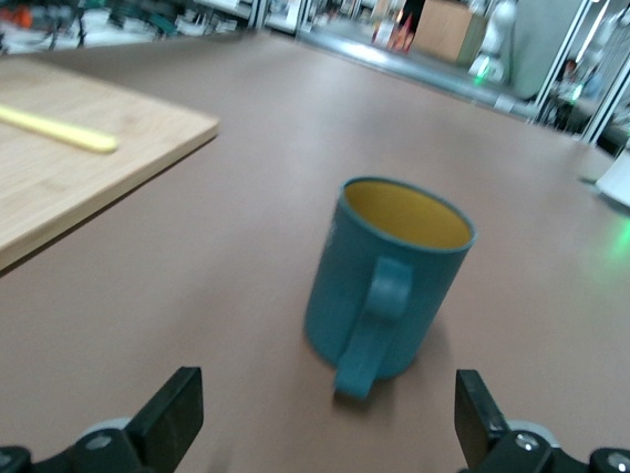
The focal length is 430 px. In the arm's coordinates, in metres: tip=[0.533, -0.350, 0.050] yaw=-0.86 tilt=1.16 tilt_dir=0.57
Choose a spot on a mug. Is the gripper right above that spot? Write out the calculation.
Mug: pixel (396, 246)
Going straight down, the gripper lands at: (297, 464)
Gap right in the image ≈ 0.023 m
Gap up in the image ≈ 0.057 m
Image right, in the arm's axes = (cos(yaw), sin(yaw)) = (cos(-0.86), sin(-0.86)) = (0.652, -0.758)
Image up, in the arm's axes = (-sin(yaw), cos(yaw)) = (0.758, 0.652)
Move = gap right · image right + gap up · image up = 0.023 · (0.652, -0.758) + 0.057 · (0.758, 0.652) = (0.058, 0.020) m
New position = tip + move = (0.533, -0.350) + (0.058, 0.020) = (0.591, -0.330) m
Length of the move = √(0.058² + 0.020²) = 0.061 m
Lined up (within 0.02 m)? 0.061 ≥ 0.02, so no
